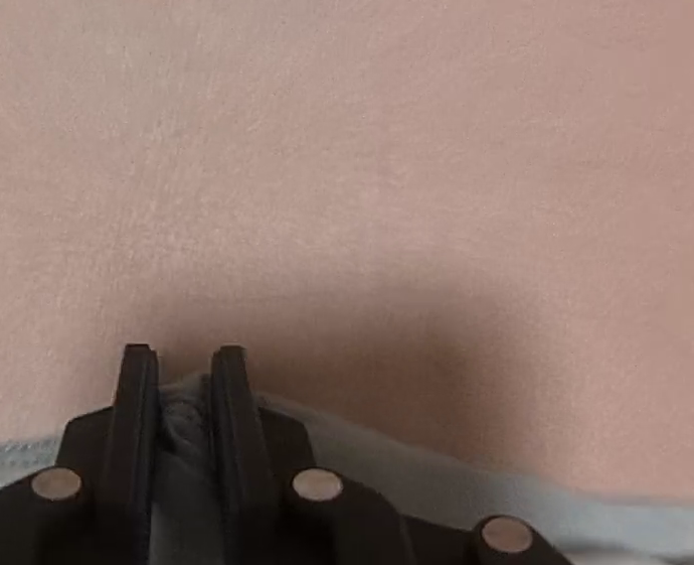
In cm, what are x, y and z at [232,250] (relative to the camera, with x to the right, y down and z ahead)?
(-2.7, -0.8, 14.6)

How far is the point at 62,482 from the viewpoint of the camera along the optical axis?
0.246 feet

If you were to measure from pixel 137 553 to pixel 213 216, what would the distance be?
0.307 ft

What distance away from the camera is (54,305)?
0.449 ft

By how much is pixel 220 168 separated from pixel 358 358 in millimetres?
59

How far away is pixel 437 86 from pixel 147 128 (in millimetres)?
81

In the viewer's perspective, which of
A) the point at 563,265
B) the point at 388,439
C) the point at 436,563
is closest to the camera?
the point at 436,563

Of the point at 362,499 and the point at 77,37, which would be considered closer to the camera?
the point at 362,499

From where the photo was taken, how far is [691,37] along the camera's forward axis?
0.602 ft

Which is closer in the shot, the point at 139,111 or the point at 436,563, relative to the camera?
the point at 436,563

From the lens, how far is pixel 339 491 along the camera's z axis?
0.082 metres

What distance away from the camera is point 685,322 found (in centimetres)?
15.1

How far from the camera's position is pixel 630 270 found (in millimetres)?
154

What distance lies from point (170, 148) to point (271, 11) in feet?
0.180

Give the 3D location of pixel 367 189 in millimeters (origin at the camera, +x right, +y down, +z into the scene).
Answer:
(5, -23, 154)

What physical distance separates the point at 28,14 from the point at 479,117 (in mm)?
144

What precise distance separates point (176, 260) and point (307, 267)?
0.103ft

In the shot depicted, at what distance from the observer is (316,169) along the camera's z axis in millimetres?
155

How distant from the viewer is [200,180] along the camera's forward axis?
0.151 meters

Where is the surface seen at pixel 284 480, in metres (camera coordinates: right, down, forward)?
(-0.008, 0.028, 0.085)

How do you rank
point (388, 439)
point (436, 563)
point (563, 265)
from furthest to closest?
point (563, 265) → point (388, 439) → point (436, 563)

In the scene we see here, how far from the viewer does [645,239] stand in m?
0.157

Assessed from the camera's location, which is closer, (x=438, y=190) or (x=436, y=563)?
(x=436, y=563)
